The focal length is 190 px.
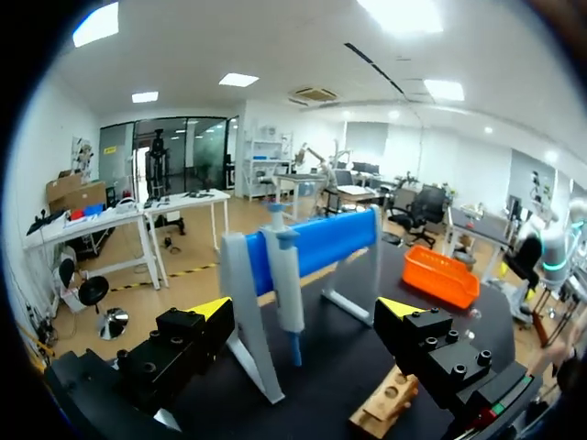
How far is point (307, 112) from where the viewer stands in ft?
15.56

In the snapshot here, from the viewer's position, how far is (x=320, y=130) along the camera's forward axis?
544.8cm

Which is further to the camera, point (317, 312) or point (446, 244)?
point (446, 244)

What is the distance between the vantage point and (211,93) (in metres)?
3.19

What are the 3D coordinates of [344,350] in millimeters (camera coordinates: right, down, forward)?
(84, 249, 340)

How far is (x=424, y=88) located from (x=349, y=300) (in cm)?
343.8

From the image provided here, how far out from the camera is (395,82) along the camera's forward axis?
218.3cm

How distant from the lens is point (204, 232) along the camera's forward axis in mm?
2637

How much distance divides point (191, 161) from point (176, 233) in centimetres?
314.4

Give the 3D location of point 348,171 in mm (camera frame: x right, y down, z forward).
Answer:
(601, -761, 2445)

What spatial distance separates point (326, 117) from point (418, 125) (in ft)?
9.33

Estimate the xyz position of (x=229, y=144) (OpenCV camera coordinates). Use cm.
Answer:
(-222.6, -258.5, 520.9)

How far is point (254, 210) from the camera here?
377.3 centimetres

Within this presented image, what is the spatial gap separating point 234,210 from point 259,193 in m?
1.04

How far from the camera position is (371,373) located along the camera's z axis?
0.924 ft

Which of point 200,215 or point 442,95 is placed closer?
point 442,95

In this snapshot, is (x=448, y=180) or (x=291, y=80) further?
(x=448, y=180)

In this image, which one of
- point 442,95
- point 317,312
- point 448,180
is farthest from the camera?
point 448,180

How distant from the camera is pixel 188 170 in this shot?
4.62m

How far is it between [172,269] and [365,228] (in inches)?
80.89

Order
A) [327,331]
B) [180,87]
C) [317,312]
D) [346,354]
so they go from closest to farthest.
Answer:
[346,354] < [327,331] < [317,312] < [180,87]

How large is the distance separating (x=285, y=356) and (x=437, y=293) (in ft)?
1.63

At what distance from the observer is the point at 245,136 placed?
416.6cm
